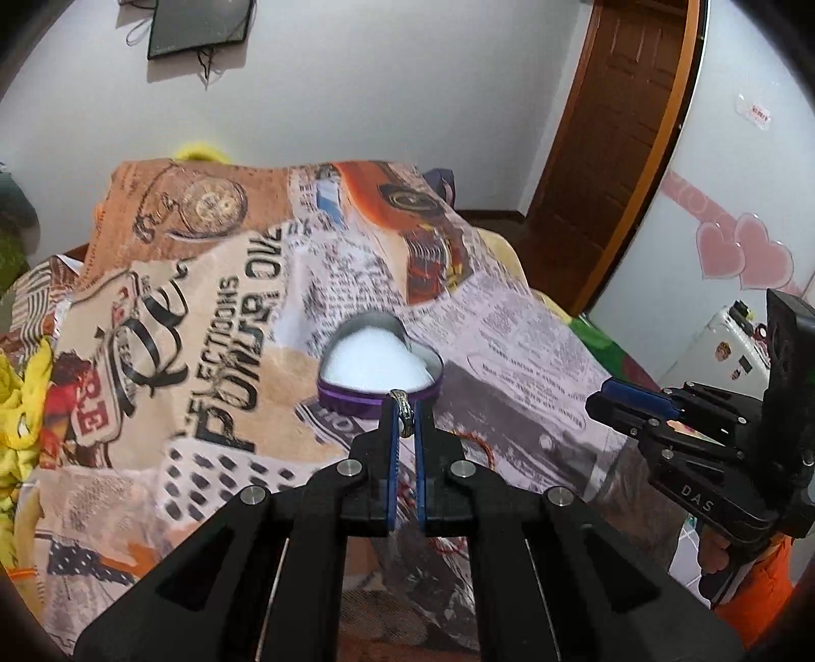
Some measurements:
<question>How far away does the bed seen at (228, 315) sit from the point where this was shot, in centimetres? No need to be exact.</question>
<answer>approx. 28cm</answer>
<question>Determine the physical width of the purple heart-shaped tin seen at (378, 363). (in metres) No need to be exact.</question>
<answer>approx. 0.10m</answer>
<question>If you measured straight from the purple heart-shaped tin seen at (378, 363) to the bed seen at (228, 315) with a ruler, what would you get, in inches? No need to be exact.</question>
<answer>approx. 6in</answer>
